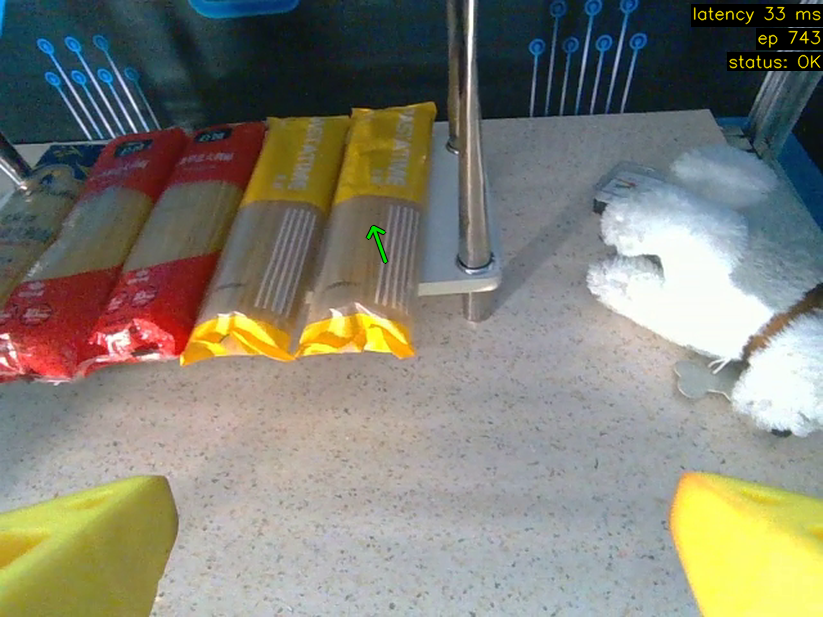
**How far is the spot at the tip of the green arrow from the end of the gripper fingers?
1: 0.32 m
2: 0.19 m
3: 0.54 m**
1

